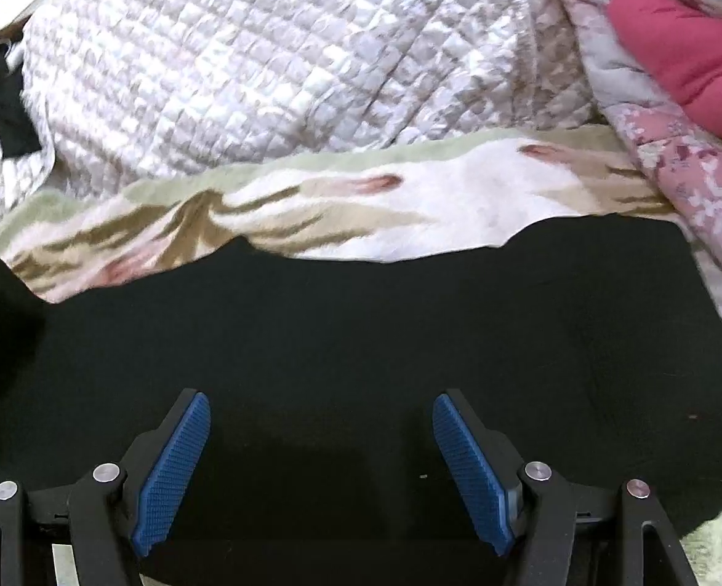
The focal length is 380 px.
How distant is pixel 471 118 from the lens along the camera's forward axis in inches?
16.91

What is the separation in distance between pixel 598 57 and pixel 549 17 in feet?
0.254

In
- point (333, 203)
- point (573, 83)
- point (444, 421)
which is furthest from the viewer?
point (573, 83)

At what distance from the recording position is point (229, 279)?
238 millimetres

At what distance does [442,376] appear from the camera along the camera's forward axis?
6.20 inches

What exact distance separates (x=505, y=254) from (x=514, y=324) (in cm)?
5.3

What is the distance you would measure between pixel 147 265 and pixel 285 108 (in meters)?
0.261

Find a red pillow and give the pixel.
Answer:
(703, 64)

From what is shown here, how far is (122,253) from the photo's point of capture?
0.355 m

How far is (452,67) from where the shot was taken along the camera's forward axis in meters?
0.396

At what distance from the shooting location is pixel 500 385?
145 millimetres

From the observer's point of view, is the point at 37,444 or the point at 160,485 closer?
the point at 160,485

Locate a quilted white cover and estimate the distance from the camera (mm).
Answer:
(291, 40), 395 mm

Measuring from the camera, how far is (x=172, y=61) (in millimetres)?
418

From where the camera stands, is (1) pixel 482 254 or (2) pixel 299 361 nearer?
(2) pixel 299 361

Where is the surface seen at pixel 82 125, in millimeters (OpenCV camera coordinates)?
(-434, -273, 438)

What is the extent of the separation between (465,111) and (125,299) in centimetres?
42.5

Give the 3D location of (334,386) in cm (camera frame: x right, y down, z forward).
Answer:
(-1.2, 4.2, 16.7)

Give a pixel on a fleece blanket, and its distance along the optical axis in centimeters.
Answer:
[445,194], 31.9 centimeters

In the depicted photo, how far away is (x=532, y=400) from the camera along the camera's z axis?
13.6 cm
